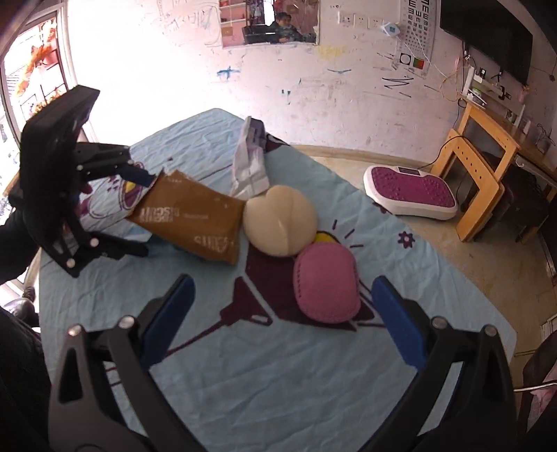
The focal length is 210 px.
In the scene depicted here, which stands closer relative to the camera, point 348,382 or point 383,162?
point 348,382

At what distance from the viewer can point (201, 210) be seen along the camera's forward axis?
0.152 m

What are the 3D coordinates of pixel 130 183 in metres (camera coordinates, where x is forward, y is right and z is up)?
(0.231, -0.203, 0.049)

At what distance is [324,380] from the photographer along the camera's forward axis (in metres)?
0.105

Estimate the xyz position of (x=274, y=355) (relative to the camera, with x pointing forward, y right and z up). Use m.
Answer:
(0.117, -0.005, -0.086)

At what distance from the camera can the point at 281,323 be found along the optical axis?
13.2 centimetres

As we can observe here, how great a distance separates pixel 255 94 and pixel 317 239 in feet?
4.441

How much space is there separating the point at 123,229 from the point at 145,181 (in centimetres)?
5.9

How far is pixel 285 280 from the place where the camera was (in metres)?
0.152

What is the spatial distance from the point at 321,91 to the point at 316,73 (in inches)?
4.97

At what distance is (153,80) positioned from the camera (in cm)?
110.3

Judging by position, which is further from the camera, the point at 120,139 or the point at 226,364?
the point at 120,139

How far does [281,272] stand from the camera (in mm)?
156

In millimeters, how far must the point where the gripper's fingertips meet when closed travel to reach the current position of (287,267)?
30

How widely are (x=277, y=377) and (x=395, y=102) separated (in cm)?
150.8

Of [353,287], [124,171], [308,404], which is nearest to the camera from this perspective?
[308,404]

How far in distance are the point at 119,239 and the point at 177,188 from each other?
68mm

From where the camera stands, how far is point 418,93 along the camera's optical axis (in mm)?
1001

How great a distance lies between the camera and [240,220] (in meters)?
0.177

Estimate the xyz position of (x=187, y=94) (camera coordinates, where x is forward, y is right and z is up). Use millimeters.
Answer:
(1217, -666, 889)

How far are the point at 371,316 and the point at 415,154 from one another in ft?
5.387

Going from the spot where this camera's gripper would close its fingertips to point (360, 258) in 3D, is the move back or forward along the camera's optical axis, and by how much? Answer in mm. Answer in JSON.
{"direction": "forward", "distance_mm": 33}

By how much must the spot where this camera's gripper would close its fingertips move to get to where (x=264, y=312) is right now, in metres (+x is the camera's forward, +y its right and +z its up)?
(0.008, -0.014, -0.026)

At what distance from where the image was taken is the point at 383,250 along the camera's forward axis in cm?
16.5

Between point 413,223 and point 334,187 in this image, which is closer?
point 334,187

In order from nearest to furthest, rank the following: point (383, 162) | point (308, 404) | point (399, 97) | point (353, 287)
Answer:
point (308, 404), point (353, 287), point (399, 97), point (383, 162)

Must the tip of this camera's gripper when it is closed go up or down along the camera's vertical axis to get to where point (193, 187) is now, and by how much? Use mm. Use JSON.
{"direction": "up", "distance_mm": 62}
